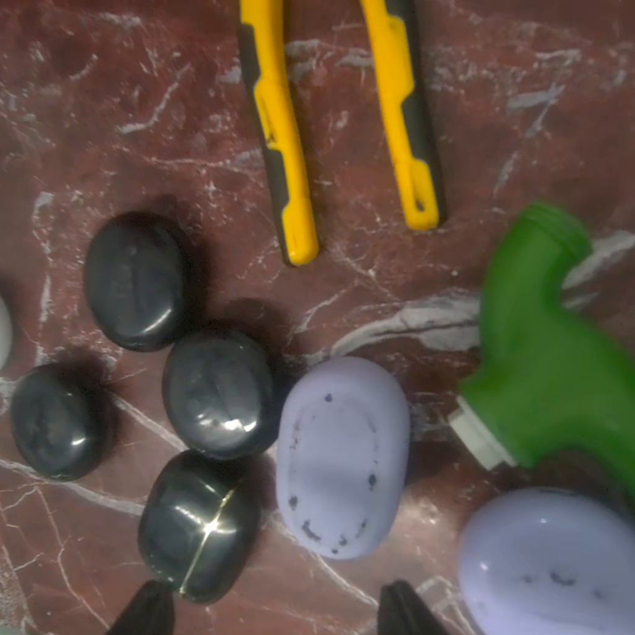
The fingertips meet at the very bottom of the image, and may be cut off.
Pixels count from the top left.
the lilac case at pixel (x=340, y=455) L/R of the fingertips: right
